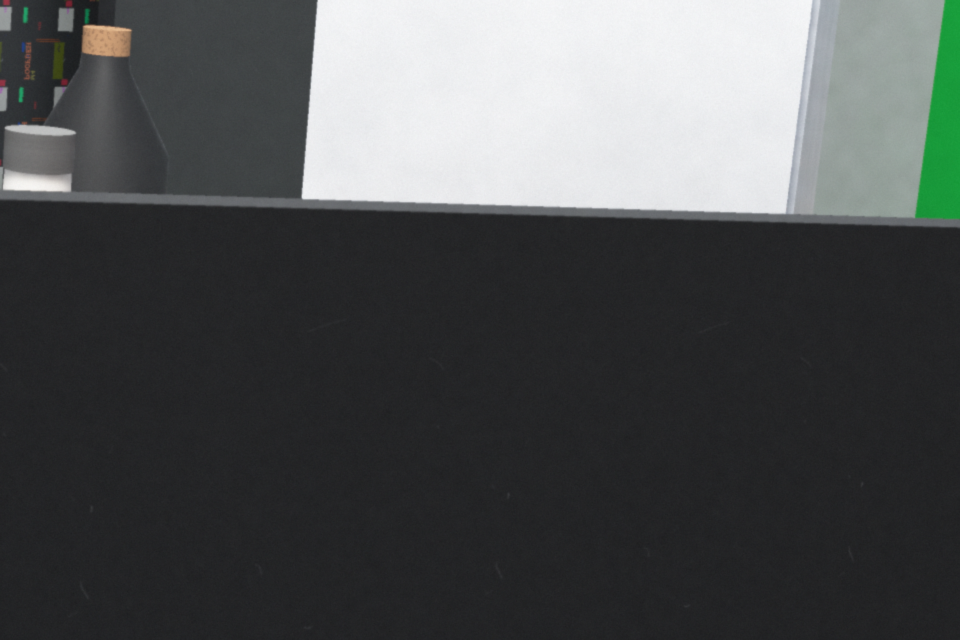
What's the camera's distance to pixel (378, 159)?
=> Approx. 104.8 cm.
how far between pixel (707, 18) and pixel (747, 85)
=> Approx. 3.7 cm.
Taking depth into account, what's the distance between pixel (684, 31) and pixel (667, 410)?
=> Approx. 27.4 cm.
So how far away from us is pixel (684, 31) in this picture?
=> Approx. 100.8 cm.
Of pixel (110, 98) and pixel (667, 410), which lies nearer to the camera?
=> Pixel (667, 410).
